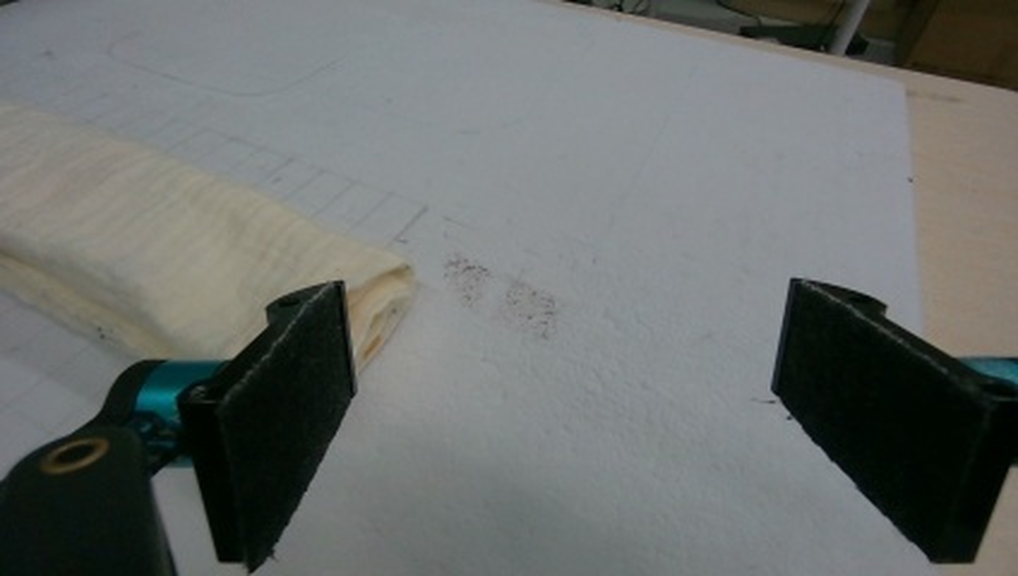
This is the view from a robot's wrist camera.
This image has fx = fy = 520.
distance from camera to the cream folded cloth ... 20.1cm
